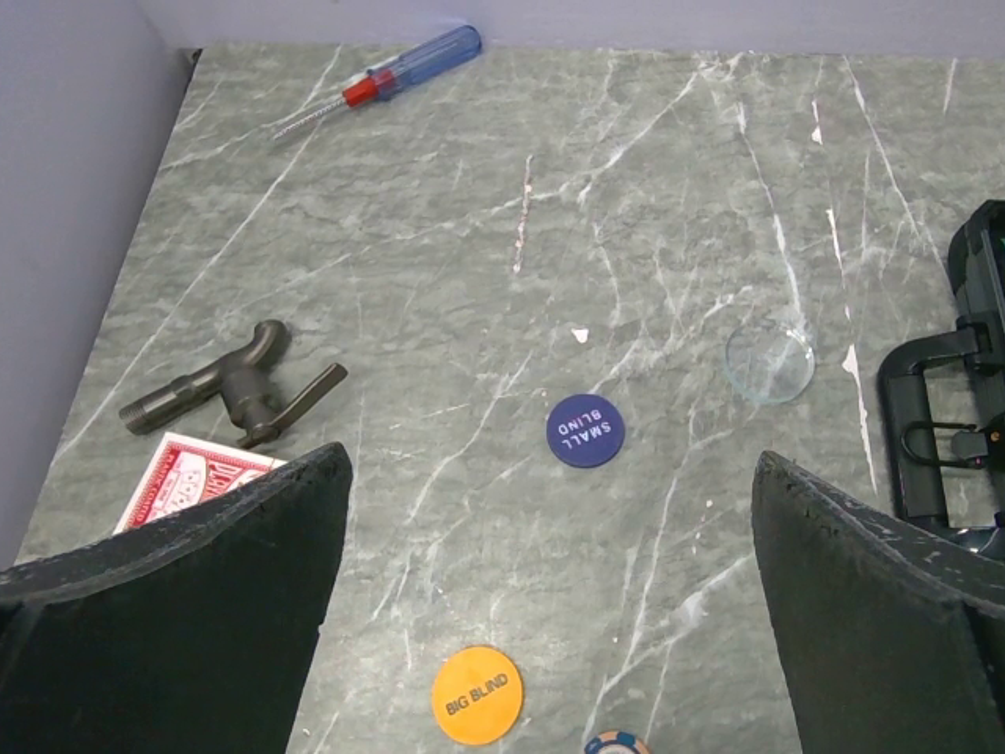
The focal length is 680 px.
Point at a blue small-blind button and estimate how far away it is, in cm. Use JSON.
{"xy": [584, 431], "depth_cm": 42.0}
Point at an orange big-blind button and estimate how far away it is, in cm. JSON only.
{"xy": [476, 695], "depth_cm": 35.8}
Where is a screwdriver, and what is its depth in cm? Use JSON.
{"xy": [385, 79], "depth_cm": 52.7}
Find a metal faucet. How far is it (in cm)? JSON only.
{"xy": [236, 385], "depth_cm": 40.8}
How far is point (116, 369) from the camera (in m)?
0.440
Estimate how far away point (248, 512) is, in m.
0.103
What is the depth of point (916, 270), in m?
0.472
